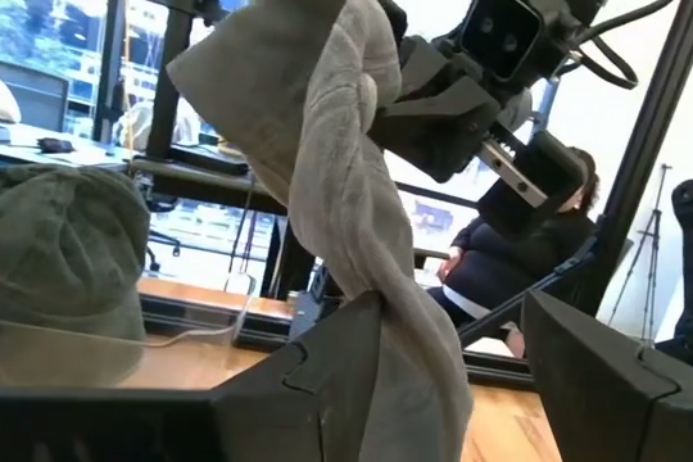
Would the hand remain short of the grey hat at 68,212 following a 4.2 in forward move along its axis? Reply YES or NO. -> YES
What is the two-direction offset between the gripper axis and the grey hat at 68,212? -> 12 in to the left, 2 in down
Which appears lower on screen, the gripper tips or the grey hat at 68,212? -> the gripper tips
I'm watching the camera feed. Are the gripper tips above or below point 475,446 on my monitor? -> above
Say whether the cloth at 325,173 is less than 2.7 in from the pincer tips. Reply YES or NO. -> YES
